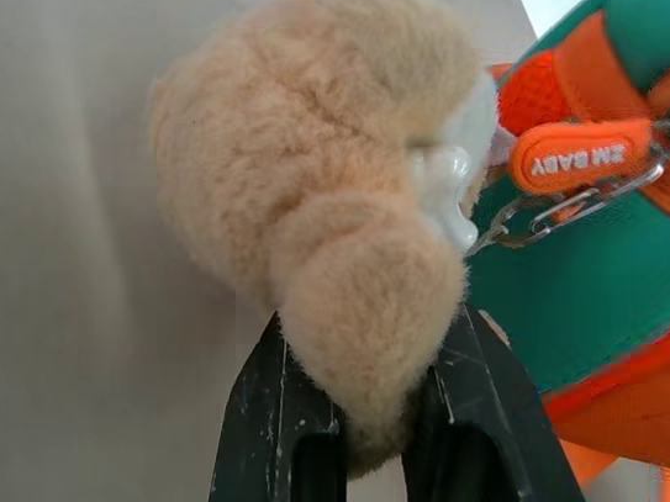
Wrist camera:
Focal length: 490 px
[request] Check which of the tan plush toy near 327,196 and pixel 19,206 is farther from the camera.
[reply] pixel 19,206
[request] Determine whether pixel 365,26 is located at a distance greater than 2 in from the camera. (Y/N)
[reply] Y
[request] Determine the distance from the tan plush toy near 327,196 to pixel 19,206. I need it in inches. Digits only.
[reply] 2.9
[request] How far would I have to move to get from pixel 107,96 to pixel 365,26 in a straight line (inches)? Digits only.
[reply] 3.4
[request] Of pixel 368,147 and pixel 107,96, which is a longer way from the camera?
[reply] pixel 107,96
